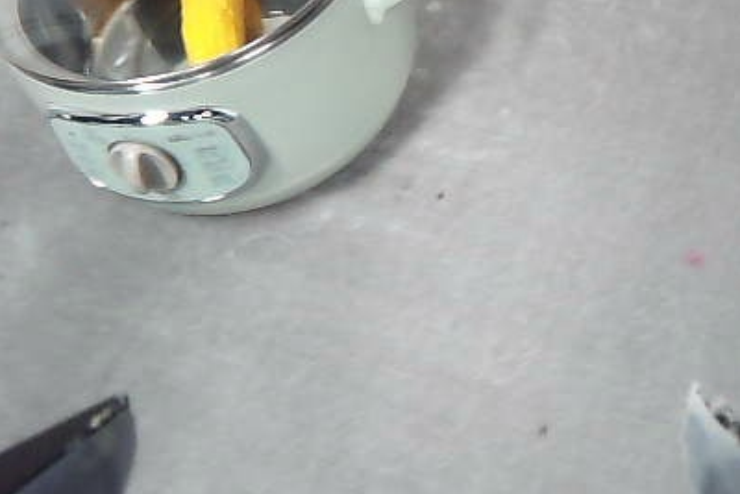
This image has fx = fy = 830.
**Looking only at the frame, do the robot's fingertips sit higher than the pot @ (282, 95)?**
no

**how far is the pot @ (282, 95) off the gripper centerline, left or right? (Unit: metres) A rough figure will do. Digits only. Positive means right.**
-0.08

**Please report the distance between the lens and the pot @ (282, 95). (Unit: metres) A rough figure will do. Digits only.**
0.46

